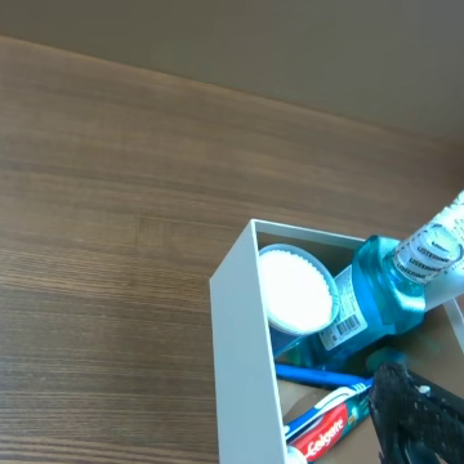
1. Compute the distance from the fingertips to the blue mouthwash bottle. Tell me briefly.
It measures 27.4 cm.
